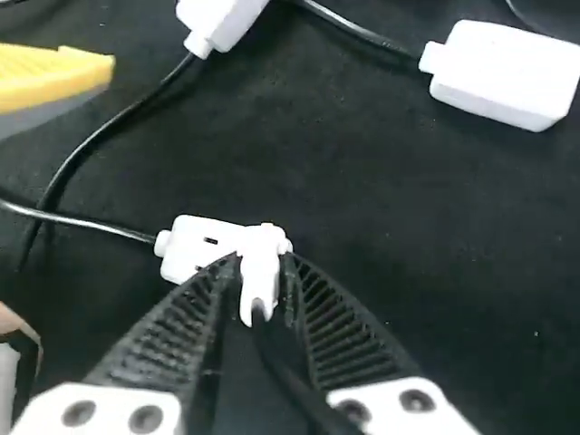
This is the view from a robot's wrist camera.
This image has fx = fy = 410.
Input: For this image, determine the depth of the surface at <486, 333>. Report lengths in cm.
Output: 16.8
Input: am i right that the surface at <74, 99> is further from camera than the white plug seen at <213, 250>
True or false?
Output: false
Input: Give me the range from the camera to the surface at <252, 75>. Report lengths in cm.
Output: 19.4
